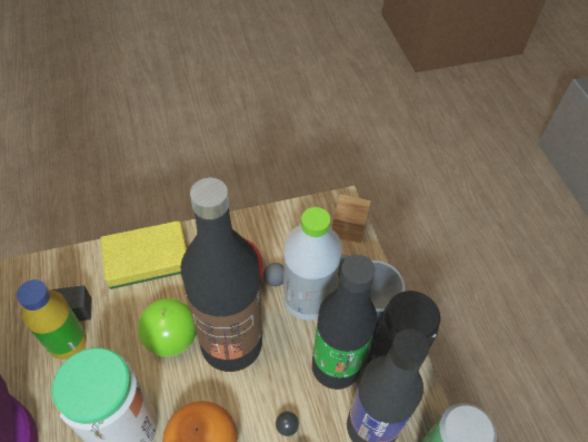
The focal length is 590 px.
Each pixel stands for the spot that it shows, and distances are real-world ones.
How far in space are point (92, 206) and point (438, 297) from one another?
1010mm

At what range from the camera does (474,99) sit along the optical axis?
2.006 metres

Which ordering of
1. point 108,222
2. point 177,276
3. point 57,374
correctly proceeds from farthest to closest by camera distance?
point 108,222, point 177,276, point 57,374

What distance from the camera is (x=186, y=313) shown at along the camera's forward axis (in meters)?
0.683

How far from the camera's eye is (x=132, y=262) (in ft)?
2.473

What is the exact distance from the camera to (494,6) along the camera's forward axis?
1921 mm

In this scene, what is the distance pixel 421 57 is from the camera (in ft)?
6.621

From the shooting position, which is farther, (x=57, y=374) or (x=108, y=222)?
(x=108, y=222)

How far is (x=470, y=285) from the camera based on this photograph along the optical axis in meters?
1.586

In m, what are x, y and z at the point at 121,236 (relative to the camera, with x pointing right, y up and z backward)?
(-0.227, -0.021, -0.776)

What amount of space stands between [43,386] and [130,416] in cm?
18.3

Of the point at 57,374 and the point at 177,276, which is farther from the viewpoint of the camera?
the point at 177,276

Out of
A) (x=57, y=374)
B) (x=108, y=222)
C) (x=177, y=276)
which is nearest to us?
(x=57, y=374)

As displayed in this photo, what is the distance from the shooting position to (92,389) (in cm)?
53.4

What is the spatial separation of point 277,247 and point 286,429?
25.2cm

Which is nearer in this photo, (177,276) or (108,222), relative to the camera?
(177,276)

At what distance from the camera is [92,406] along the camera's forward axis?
20.66 inches

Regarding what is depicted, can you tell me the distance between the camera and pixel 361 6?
2289 millimetres

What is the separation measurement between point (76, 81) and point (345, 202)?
1.512 meters

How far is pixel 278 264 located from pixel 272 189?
101.4cm

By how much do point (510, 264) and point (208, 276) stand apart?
1293 millimetres

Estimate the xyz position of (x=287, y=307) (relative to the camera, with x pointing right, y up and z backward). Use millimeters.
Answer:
(-8, -111, -746)

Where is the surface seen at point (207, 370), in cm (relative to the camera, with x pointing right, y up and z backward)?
(-10.4, -17.8, -70.1)
